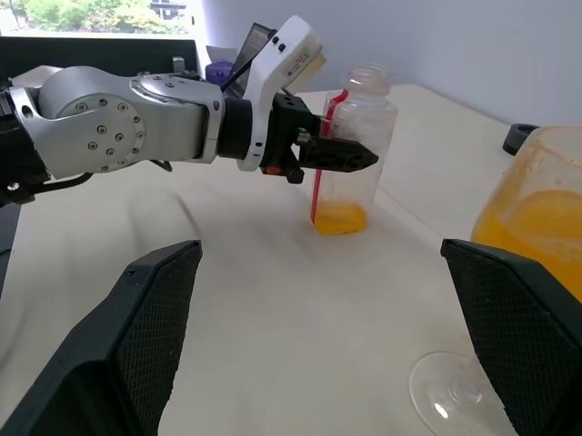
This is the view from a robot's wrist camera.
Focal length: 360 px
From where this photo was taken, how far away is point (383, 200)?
approximately 416 mm
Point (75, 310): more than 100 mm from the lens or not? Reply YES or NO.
YES
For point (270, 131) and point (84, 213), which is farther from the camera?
point (84, 213)
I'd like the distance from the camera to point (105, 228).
approximately 334 mm
